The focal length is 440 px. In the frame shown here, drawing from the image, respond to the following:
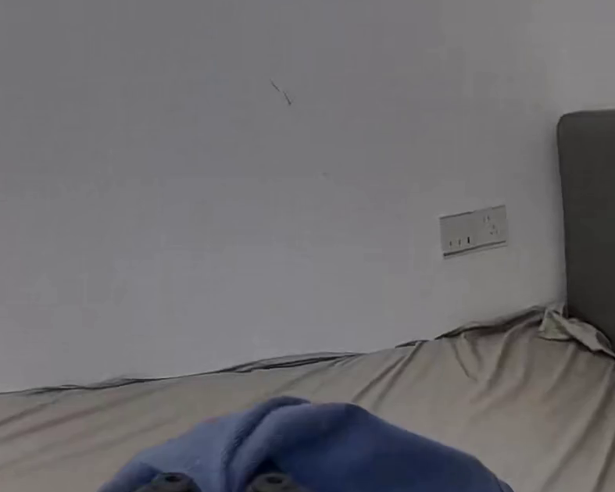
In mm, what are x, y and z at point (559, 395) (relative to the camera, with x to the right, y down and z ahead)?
(512, 280, 775)

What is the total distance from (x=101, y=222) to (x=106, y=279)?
0.495ft

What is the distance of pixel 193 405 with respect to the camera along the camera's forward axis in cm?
97.6

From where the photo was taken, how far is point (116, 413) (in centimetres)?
96.9

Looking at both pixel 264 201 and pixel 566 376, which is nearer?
pixel 566 376

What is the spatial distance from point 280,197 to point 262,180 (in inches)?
2.26

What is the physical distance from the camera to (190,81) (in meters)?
0.95

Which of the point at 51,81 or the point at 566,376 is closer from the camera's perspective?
the point at 566,376

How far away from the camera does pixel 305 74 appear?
3.156 feet

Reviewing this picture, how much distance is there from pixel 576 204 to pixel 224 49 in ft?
2.92

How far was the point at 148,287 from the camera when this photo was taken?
106.5cm

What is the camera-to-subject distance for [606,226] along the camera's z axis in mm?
843

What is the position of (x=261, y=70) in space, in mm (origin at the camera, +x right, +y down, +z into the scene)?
(-92, -397, 956)

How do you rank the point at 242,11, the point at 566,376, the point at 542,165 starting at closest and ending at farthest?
the point at 566,376, the point at 242,11, the point at 542,165

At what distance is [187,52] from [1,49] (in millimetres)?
517

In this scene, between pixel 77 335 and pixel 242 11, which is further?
pixel 77 335

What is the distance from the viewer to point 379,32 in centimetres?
94.4

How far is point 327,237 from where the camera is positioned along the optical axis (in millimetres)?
1053

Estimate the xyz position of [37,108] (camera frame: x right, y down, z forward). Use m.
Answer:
(-0.663, -0.363, 0.943)

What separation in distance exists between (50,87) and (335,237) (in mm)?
797

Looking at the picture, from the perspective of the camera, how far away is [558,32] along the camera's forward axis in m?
0.94

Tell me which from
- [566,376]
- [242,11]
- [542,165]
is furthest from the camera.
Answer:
[542,165]

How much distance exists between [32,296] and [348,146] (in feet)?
3.03
